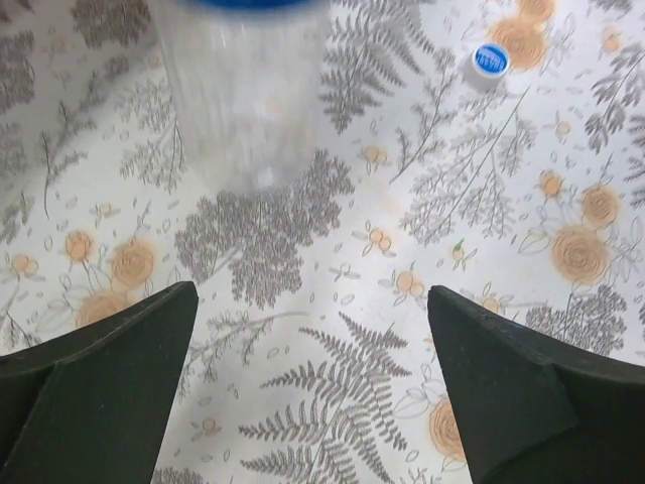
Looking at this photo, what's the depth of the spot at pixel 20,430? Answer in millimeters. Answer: 63
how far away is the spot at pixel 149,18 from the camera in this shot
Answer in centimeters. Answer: 29.9
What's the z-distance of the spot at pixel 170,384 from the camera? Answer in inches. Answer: 4.9
